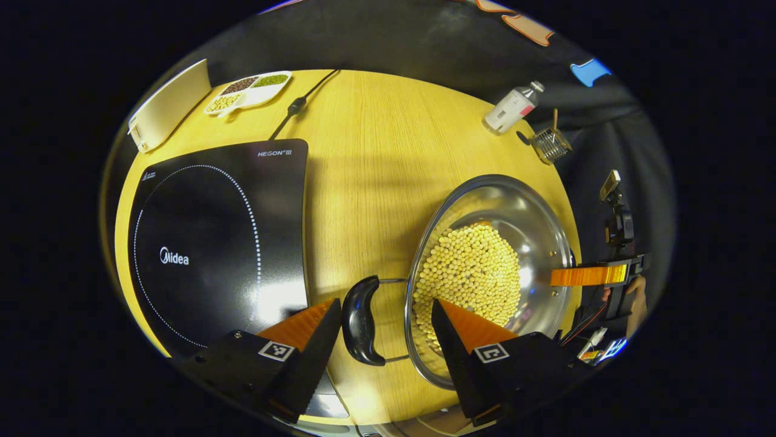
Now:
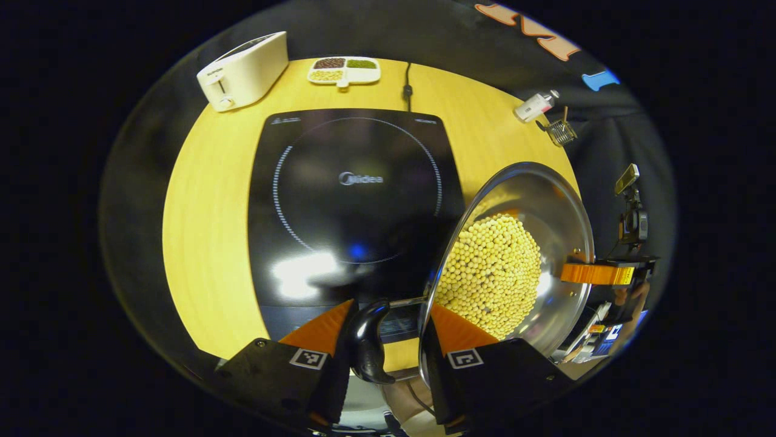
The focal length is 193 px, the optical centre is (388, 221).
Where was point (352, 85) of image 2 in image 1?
[242, 111]
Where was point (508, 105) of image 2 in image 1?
[476, 112]
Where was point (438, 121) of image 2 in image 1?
[295, 149]
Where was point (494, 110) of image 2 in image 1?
[449, 119]
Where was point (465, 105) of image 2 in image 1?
[396, 115]
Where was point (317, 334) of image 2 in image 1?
on the gripper
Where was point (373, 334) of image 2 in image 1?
on the gripper
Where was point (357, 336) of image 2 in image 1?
on the gripper
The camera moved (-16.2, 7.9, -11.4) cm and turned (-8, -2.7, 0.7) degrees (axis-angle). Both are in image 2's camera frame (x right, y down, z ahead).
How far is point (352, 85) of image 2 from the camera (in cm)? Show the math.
Same point in image 1: (242, 111)
Lens distortion: too large to triangulate
Depth: about 29.5 cm
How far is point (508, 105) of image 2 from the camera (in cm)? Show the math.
Same point in image 1: (476, 112)
Lens distortion: too large to triangulate
Depth: about 41.7 cm
